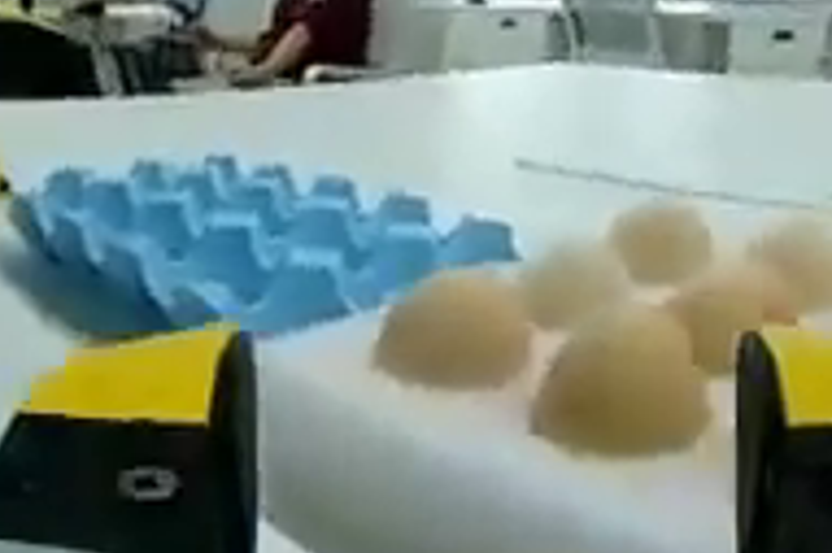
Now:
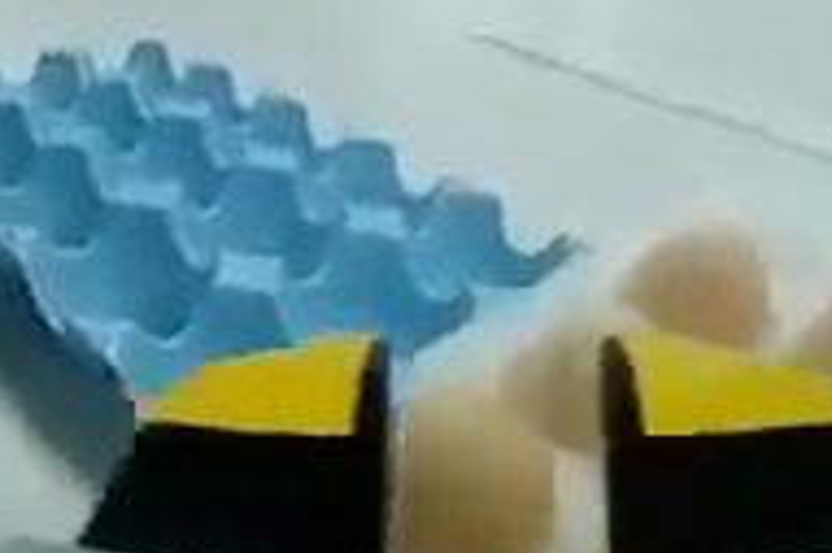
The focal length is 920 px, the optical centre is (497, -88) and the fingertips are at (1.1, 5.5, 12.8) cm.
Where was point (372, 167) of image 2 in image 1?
[409, 210]
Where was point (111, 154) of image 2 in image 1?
[198, 208]
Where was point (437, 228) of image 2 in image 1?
[462, 241]
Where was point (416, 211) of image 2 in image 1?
[444, 236]
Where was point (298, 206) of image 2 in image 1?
[349, 237]
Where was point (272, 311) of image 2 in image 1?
[332, 288]
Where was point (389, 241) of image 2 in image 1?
[423, 245]
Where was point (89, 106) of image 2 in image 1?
[178, 186]
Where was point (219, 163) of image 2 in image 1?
[285, 211]
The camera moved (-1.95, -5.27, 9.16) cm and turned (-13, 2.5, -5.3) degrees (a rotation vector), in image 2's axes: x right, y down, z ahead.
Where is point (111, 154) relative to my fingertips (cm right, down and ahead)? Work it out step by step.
Same point in image 1: (198, 208)
Lens distortion: noticeable, but triangulation still works here
Corrected for the turn = (198, 208) rotated by (13, -2.5, 5.3) degrees = (150, -37)
Parallax in y = -37 − 154 = -191 px
Pixels from centre = -37 − (-88) = 51 px
Depth = (focal length × move down − pixels from centre × move ahead) / parallax = (920 × (-5.27) − 51 × 9.16) / (-191) = (-4848.4 − 467.16) / (-191) = -5315.56 / (-191) = 27.8 cm
Right of the camera ≈ -12.8 cm
Down from the camera ≈ 8.1 cm
Offset = (right, down, depth) − fingertips = (-12.8, 8.1, 27.8) − (1.1, 5.5, 12.8) = (-13.9, 2.6, 15.0) cm
If I closed now, would that point be between the fingertips? no
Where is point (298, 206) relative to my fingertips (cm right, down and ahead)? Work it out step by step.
Same point in image 1: (349, 237)
Lens distortion: noticeable, but triangulation still works here
Corrected for the turn = (349, 237) rotated by (13, -2.5, 5.3) degrees = (297, 2)
Parallax in y = 2 − 206 = -204 px
Pixels from centre = 2 − (-88) = 90 px
Depth = (focal length × move down − pixels from centre × move ahead) / parallax = (920 × (-5.27) − 90 × 9.16) / (-204) = (-4848.4 − 824.4) / (-204) = -5672.8 / (-204) = 27.8 cm
Right of the camera ≈ -6.3 cm
Down from the camera ≈ 9.4 cm
Offset = (right, down, depth) − fingertips = (-6.3, 9.4, 27.8) − (1.1, 5.5, 12.8) = (-7.4, 3.9, 15.0) cm
If I closed now, would that point be between the fingertips? no
